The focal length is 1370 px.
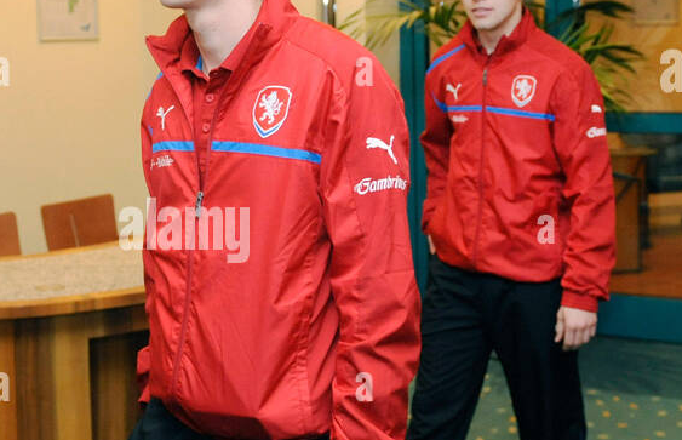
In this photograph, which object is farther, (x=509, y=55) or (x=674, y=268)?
(x=674, y=268)

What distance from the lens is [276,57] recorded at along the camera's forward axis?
2.23 metres

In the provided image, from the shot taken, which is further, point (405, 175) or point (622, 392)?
point (622, 392)

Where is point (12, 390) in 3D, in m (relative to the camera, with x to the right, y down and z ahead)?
(-1.04, 0.54, 4.25)

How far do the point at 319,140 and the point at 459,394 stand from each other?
1.81 meters

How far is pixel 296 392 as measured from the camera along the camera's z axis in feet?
7.09

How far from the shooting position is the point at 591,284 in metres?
3.73

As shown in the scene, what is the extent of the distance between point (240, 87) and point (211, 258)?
0.93 feet

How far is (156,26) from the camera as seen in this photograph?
8.30 m

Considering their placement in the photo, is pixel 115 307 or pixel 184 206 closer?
pixel 184 206

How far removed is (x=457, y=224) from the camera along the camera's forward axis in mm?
3881

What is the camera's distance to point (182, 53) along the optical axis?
231 centimetres

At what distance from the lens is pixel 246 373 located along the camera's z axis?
2.14 metres

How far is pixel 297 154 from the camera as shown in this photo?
2.18 metres

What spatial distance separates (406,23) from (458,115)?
134 inches

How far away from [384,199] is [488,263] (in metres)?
1.65

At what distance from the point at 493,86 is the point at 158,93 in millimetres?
1673

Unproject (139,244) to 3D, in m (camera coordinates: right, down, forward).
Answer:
(-0.79, 0.09, 5.31)

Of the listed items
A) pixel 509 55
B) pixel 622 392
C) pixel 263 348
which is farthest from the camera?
pixel 622 392

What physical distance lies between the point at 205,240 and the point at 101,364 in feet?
8.27

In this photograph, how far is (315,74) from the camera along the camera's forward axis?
2.21m

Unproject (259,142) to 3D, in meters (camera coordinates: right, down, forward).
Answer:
(-0.13, -0.12, 2.19)

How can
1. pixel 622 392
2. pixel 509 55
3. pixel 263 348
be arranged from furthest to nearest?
pixel 622 392 → pixel 509 55 → pixel 263 348
